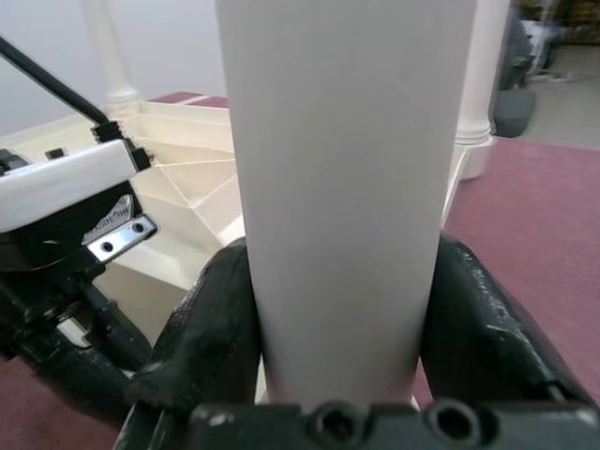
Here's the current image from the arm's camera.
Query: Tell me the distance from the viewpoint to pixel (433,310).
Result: 73 mm
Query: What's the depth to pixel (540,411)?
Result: 57 mm
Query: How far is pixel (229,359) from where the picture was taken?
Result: 62 mm
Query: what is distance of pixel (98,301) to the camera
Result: 152 mm
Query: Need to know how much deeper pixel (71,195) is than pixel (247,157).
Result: 64 mm
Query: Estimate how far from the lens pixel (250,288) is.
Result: 73 mm
